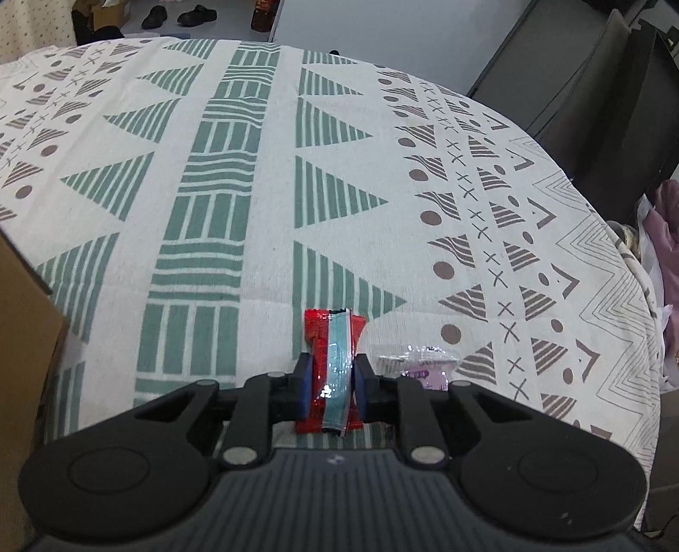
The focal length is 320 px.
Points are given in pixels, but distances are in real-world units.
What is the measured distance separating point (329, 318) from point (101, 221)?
15.9cm

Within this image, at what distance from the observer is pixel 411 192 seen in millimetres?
252

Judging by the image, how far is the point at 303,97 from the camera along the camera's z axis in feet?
0.918

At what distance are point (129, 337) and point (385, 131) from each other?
0.894 ft

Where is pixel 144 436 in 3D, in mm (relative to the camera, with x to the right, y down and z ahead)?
(-45, 37, 57)

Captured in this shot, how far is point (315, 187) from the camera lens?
0.738ft

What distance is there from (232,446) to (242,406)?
0.058ft

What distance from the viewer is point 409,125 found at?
11.98 inches

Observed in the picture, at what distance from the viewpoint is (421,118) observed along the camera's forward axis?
12.55 inches

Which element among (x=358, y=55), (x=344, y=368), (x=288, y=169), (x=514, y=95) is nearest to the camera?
(x=344, y=368)

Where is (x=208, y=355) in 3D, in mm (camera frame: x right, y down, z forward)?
(-66, 40, 149)

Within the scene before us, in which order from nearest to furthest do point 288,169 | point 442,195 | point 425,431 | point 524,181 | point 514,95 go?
point 425,431
point 288,169
point 442,195
point 524,181
point 514,95

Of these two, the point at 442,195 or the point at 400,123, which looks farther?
the point at 400,123

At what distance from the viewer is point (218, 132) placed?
0.231 metres

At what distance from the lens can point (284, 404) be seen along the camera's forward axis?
3.81 inches

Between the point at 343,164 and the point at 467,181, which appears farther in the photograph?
the point at 467,181

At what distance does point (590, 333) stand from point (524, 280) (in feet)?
0.352

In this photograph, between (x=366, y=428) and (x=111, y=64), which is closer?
(x=366, y=428)

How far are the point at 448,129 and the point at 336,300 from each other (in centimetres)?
26.1

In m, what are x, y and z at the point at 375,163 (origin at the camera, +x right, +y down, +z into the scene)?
(0.031, -0.095, 0.258)

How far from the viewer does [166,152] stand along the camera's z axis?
0.678ft

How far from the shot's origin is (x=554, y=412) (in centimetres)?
19.4

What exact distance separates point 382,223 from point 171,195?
14.9 cm
